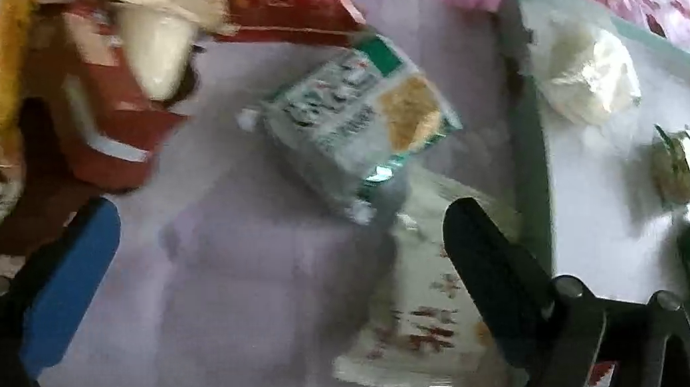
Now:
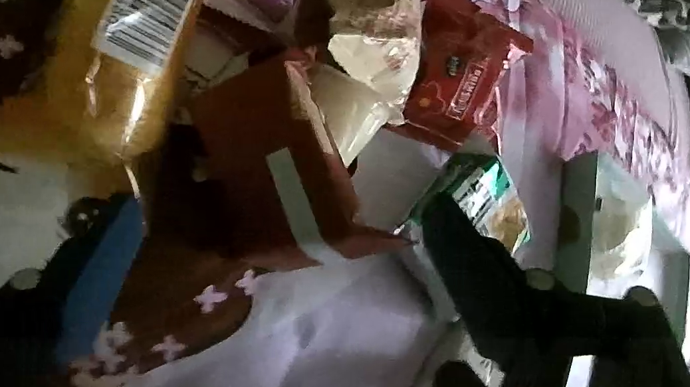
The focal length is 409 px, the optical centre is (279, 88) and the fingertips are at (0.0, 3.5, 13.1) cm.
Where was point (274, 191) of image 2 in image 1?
[71, 110]
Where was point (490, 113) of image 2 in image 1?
out of view
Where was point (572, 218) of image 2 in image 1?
[514, 68]
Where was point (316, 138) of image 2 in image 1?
[82, 56]
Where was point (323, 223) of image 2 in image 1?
[97, 120]
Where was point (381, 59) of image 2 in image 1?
out of view
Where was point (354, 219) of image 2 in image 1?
[121, 108]
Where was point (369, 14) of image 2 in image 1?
out of view
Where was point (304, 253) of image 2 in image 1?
[98, 152]
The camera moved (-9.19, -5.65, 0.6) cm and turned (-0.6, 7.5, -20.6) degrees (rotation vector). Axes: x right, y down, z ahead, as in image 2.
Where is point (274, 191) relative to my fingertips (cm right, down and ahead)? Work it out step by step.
Same point in image 1: (71, 110)
Lens distortion: too large to triangulate
Depth by eye ≈ 12.3 cm
Right of the camera = (x − centre x) × depth ÷ focal length = (274 − 279) × 12.3 ÷ 409 = -0.2 cm
Down from the camera = (y − centre y) × depth ÷ focal length = (191 − 88) × 12.3 ÷ 409 = 3.1 cm
Offset = (right, down, depth) − fingertips = (-0.2, 3.1, 12.3) − (0.0, 3.5, 13.1) = (-0.2, -0.4, -0.8) cm
Is that point where the fingertips would close? yes
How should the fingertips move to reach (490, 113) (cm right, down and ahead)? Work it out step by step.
Same point in image 1: out of view, so can't triangulate
Depth by eye ≈ 18.0 cm
Right of the camera ≈ 10.3 cm
Down from the camera ≈ 1.2 cm
Offset = (right, down, depth) − fingertips = (10.3, 1.2, 18.0) − (0.0, 3.5, 13.1) = (10.3, -2.3, 4.9) cm
Is that point where the fingertips would close? no
